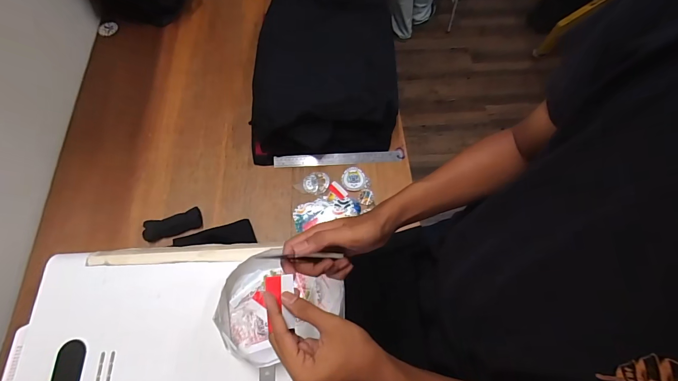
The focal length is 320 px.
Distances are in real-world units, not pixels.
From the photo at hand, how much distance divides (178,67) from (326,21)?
45.7cm

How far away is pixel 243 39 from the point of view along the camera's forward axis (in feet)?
3.29

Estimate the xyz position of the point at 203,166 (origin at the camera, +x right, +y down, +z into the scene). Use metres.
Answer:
(-0.345, -0.062, 0.827)

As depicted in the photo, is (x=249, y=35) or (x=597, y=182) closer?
(x=597, y=182)

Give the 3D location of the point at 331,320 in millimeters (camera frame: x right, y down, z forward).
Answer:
(-8, 140, 350)

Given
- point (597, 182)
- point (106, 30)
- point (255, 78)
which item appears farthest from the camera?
point (106, 30)

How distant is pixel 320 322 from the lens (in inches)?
13.78

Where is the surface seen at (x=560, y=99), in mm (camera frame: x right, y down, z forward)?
(228, -94, 335)

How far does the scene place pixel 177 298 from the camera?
530 millimetres

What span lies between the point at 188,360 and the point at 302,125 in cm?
49.6

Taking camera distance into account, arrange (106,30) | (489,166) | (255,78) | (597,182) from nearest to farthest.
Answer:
(597,182) < (489,166) < (255,78) < (106,30)

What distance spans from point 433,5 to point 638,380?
2.34m

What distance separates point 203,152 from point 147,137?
16.7cm

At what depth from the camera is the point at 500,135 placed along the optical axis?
0.46m

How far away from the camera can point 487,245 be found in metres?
0.40

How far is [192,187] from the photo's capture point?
2.626ft

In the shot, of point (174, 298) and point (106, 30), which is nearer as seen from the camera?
point (174, 298)

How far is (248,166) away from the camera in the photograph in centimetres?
82.4

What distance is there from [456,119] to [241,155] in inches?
55.85

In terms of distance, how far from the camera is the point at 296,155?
2.707 feet

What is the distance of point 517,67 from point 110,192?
7.379 ft

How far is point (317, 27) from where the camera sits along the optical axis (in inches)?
37.15

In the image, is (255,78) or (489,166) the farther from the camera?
(255,78)
